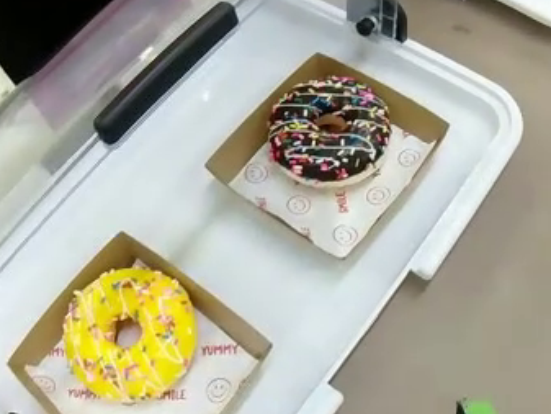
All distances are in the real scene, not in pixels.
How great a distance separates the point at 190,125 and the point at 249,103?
0.052 meters

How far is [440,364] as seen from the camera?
1.273ft

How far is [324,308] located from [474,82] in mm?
226

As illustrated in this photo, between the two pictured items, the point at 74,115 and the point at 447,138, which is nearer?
the point at 74,115

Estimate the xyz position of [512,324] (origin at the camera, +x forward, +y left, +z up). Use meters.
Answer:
(0.396, -0.171, -0.083)

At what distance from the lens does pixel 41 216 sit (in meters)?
0.251

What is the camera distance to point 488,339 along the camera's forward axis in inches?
15.47

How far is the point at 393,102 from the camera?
459 millimetres

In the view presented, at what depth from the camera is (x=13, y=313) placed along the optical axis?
0.422 m

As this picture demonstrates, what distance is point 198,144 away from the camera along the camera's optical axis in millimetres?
477

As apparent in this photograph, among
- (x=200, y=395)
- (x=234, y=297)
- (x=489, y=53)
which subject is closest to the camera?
(x=200, y=395)

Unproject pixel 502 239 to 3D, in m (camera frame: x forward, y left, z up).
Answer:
(0.427, -0.173, -0.023)

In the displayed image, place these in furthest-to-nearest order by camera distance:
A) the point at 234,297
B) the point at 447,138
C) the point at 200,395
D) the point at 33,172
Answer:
the point at 447,138 > the point at 234,297 > the point at 200,395 > the point at 33,172

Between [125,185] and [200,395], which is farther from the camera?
[125,185]

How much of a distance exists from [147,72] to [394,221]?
228 millimetres

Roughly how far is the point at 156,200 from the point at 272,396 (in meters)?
0.178

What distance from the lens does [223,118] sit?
0.488m

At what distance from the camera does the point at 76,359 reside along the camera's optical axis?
1.225ft

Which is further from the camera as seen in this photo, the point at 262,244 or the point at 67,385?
the point at 262,244

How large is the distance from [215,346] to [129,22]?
0.221 m

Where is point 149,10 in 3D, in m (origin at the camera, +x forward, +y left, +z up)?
(0.302, 0.067, 0.106)

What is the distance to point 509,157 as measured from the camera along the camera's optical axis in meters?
0.458

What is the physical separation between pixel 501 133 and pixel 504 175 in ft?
0.116
